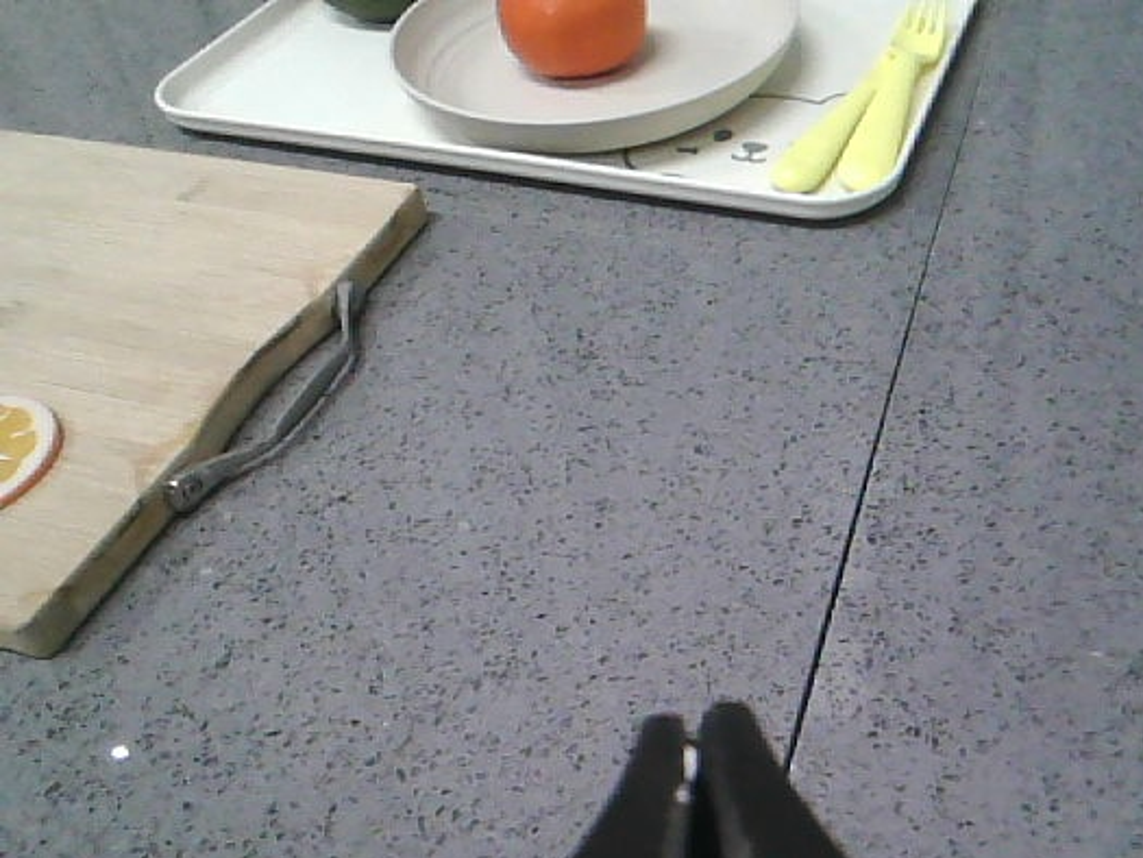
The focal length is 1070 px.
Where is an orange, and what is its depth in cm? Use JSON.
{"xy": [558, 38], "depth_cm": 50.4}
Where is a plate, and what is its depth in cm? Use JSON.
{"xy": [708, 53], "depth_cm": 55.6}
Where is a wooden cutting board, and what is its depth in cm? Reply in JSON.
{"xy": [166, 277], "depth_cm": 42.5}
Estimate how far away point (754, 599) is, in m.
0.32
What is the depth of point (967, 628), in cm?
30.8
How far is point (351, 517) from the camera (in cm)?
35.2
